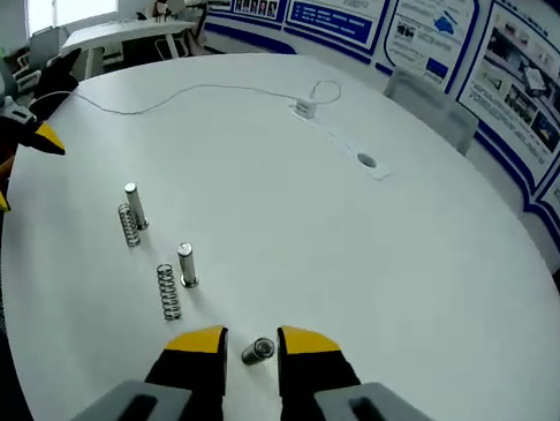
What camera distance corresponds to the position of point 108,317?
164mm

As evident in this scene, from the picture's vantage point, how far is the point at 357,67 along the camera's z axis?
1.938 meters

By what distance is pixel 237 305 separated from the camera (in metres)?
0.210

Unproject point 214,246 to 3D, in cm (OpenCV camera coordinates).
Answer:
(-6.7, 3.7, 24.5)

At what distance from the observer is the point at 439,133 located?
81.2 centimetres

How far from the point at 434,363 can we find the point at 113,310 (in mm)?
354

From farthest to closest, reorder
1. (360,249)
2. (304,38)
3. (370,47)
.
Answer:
(304,38)
(370,47)
(360,249)

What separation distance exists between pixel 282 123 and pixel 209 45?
418.2 centimetres

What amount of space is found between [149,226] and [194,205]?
59 mm

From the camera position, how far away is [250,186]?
1.037 ft

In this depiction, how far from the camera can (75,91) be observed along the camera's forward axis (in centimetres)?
42.8

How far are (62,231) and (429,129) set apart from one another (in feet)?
3.411

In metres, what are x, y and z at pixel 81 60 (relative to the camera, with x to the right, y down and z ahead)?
(-1.902, -1.521, 1.436)

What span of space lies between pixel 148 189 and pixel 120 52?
4311mm

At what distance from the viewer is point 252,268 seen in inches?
9.42

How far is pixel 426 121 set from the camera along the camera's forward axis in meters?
0.819

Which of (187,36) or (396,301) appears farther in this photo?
(187,36)

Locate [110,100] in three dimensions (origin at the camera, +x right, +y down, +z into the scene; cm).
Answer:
(-37.2, -25.0, 40.5)

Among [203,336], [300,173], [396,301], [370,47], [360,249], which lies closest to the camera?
[203,336]

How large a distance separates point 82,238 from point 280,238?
22.9 cm

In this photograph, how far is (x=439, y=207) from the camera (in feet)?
1.351

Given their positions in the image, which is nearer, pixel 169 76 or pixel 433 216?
pixel 433 216
